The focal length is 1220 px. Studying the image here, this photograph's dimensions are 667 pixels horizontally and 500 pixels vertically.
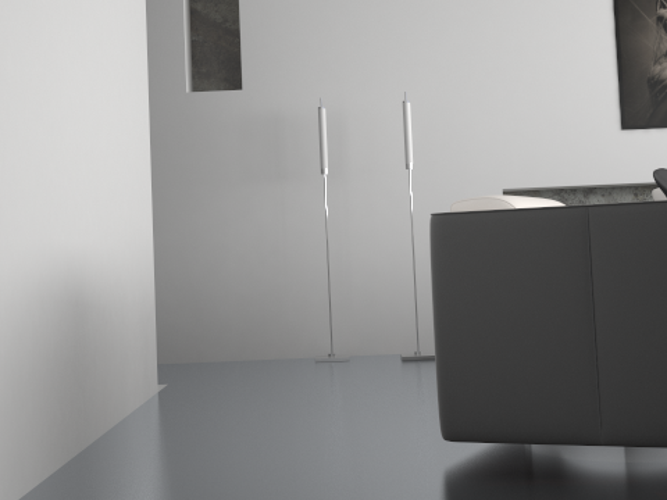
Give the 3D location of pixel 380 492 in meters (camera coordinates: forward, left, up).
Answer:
(2.93, -0.11, -0.57)

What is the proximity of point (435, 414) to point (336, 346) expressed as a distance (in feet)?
8.22

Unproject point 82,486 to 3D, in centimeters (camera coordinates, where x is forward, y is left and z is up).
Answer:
(316, 64, -60)

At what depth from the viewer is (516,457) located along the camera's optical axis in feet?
10.9

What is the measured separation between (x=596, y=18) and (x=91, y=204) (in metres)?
3.70

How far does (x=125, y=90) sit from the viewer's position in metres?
4.73

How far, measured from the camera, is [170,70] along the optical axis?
672 cm

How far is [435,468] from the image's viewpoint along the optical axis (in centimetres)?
320

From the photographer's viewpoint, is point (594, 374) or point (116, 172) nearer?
point (594, 374)

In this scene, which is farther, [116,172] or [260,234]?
[260,234]

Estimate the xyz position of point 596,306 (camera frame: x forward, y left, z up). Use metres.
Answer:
(3.14, -0.67, -0.14)

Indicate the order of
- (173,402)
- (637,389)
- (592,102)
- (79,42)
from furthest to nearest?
(592,102) → (173,402) → (79,42) → (637,389)

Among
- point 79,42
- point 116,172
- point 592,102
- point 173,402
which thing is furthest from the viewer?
point 592,102

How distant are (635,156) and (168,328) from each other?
272 cm

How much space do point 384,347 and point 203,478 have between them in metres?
3.56

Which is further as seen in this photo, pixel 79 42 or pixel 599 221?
pixel 79 42

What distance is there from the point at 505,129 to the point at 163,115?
1888 mm

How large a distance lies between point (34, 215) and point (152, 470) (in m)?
0.76

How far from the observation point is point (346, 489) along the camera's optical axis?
2.98 meters

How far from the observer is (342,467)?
10.8ft

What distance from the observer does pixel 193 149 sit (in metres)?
6.72

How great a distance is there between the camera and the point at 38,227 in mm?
3284

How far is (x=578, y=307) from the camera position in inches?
124
